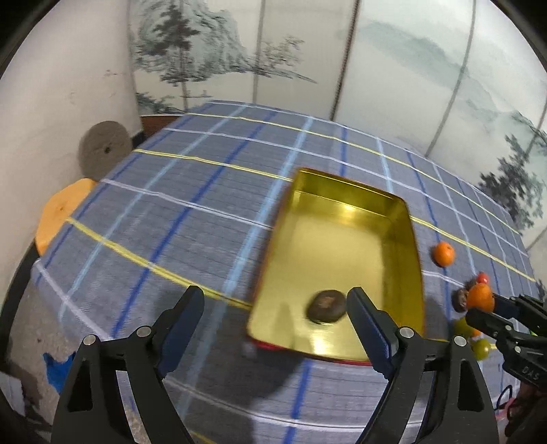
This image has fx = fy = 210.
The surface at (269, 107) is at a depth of 0.572 m.
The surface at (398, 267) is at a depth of 0.255 m.
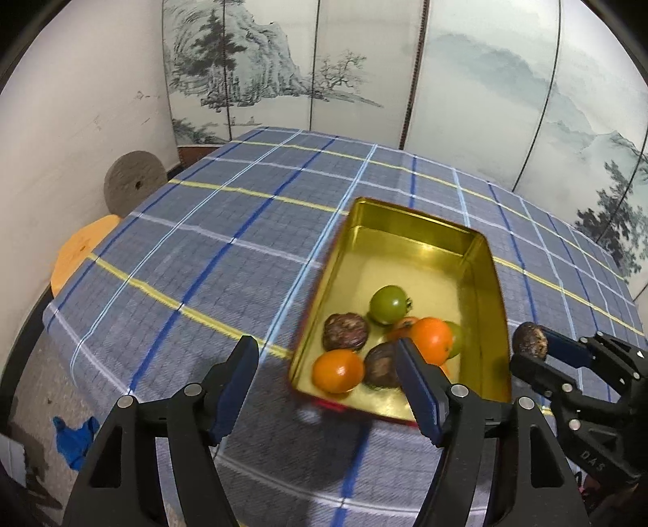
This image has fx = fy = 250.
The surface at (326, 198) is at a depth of 0.374 m.
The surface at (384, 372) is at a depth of 0.179 m.
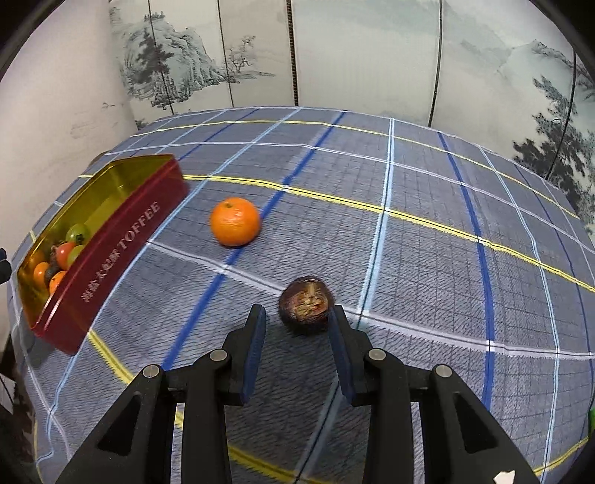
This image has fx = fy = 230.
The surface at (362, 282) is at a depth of 0.156 m.
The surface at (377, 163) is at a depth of 0.263 m.
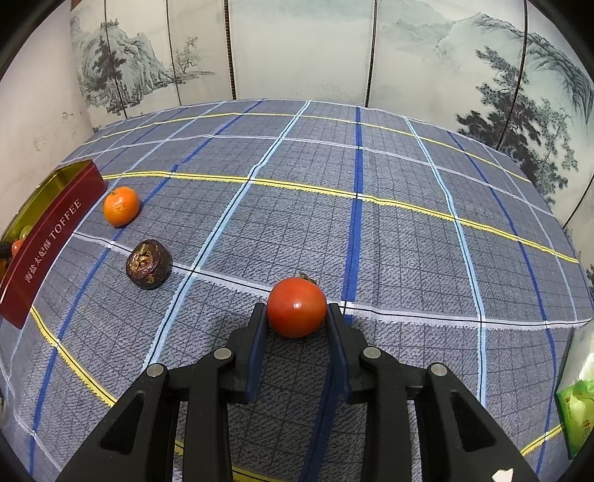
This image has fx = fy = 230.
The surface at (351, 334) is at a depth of 0.092 m.
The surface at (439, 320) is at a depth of 0.123 m.
